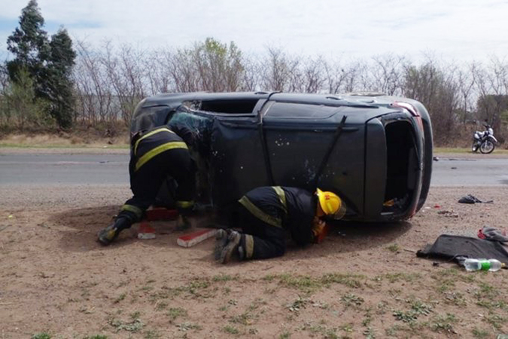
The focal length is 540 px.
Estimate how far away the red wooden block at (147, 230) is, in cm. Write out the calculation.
Edges: (137, 232), (155, 232)
Physical size ≈ 19.3 cm
Size in the image = 155 − 137 = 18 px
Depth = focal length × physical size / size in the image = 540 × 19.3 / 18 = 579.0 cm
